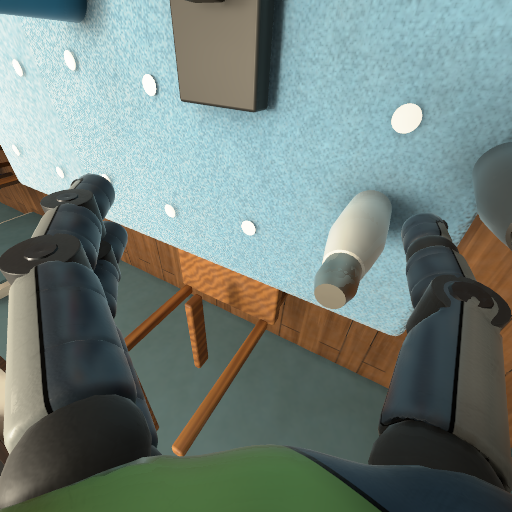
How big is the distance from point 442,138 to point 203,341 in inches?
36.30

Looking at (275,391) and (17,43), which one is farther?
(275,391)

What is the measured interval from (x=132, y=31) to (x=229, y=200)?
0.252 metres

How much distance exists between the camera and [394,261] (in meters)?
0.339

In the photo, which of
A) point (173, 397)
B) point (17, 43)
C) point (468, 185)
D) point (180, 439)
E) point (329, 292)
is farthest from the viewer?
point (173, 397)

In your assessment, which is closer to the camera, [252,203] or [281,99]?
[281,99]

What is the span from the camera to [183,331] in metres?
1.803

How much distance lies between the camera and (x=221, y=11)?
0.259 m

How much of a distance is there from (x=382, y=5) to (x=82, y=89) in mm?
467

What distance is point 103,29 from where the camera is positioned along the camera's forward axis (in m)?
0.372

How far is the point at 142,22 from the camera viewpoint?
33.9 centimetres

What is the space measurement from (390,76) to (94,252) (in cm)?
29.4

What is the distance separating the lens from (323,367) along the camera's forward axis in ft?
5.389

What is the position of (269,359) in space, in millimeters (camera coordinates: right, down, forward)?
(85, 651, 1668)

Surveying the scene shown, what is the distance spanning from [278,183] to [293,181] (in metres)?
0.022

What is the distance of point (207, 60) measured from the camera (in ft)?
0.953

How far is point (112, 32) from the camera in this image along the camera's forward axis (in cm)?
36.7

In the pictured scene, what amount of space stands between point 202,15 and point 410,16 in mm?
195

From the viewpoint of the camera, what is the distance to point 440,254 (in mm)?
94

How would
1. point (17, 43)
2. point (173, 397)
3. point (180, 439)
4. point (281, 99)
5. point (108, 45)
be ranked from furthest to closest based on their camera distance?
point (173, 397)
point (180, 439)
point (17, 43)
point (108, 45)
point (281, 99)

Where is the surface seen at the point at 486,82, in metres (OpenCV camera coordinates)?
(0.192, -0.144, 0.221)

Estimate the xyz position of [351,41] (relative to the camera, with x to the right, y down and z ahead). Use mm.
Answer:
(90, -201, 249)

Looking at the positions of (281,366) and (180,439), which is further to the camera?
(281,366)
